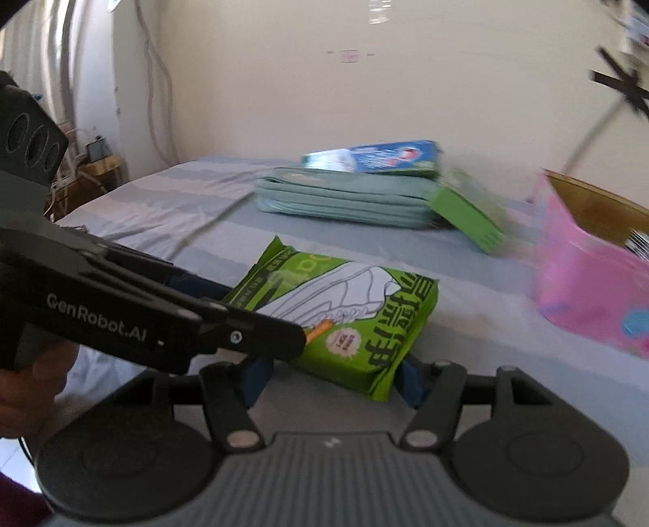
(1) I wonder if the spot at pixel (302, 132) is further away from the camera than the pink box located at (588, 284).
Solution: Yep
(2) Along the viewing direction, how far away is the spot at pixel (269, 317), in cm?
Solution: 11.6cm from the camera.
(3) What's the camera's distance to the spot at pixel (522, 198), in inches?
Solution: 16.4in.
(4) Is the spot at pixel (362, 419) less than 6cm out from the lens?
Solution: Nope
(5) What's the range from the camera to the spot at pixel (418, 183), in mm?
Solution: I'd say 317mm.
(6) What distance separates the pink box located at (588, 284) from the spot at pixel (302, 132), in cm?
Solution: I get 54.1cm.
